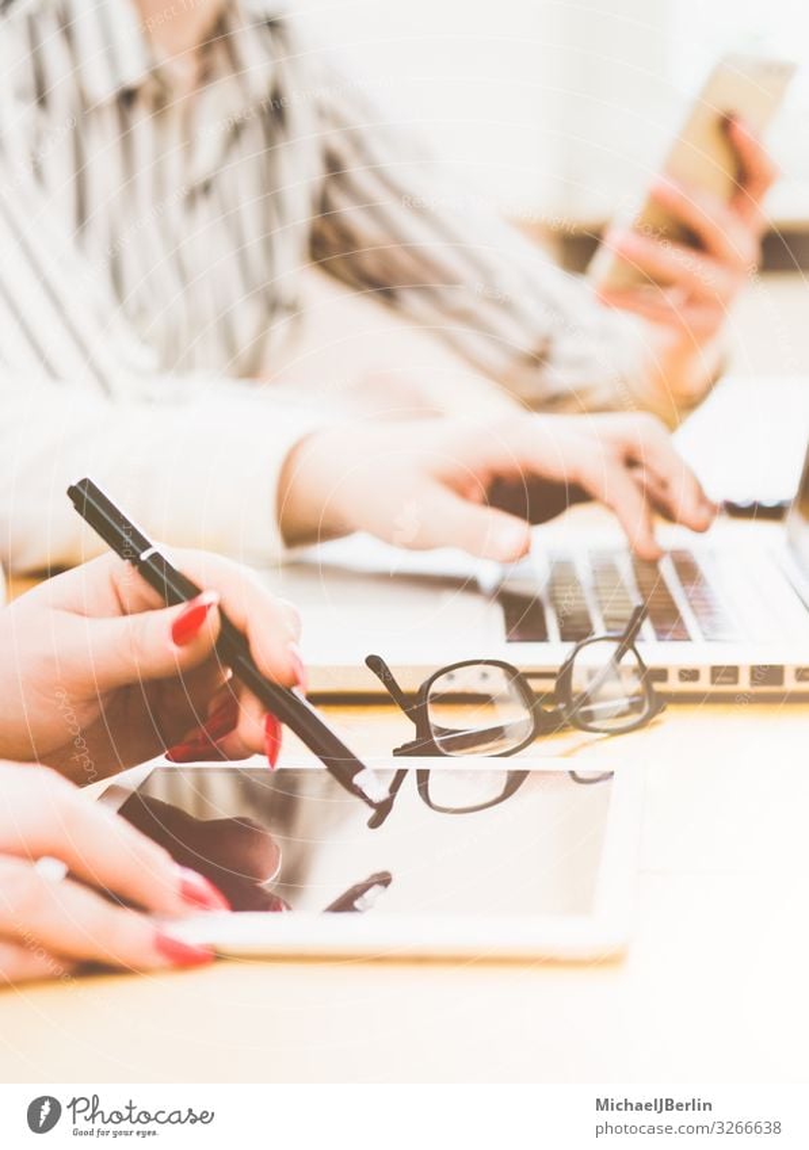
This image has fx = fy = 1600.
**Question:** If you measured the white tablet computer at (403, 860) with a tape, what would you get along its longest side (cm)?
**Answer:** My estimate is 22.5 centimeters.

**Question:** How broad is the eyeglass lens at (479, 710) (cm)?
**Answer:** Something like 5.0 centimeters.

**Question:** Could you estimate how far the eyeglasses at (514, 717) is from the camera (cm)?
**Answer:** The eyeglasses at (514, 717) sits about 73.6 centimeters away.

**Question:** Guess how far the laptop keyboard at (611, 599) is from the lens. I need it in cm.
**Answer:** The camera is 76.7 centimeters from the laptop keyboard at (611, 599).

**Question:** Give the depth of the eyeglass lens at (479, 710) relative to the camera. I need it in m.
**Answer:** Somewhere near 0.742 meters.

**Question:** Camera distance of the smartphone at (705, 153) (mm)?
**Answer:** 771 millimeters from the camera.

